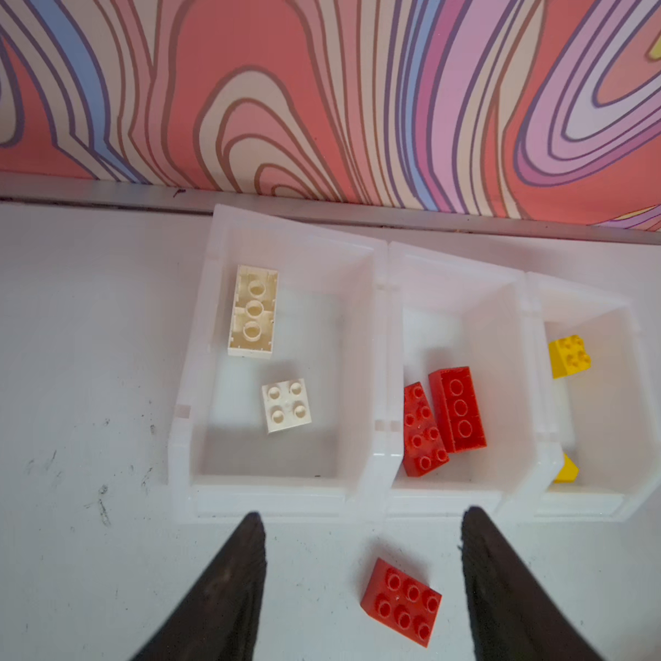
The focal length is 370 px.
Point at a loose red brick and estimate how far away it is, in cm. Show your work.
Position in the image: (401, 601)
Opposite edges: (368, 583), (435, 622)
Size in pixels = sqrt((435 - 368)^2 + (622 - 583)^2) = 78 px
True size ≈ 5.2 cm
Depth = focal length * true size / size in pixels = 370 * 5.2 / 78 = 24.7 cm
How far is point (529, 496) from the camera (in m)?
0.27
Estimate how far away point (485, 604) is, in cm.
7.6
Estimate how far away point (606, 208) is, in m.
0.47
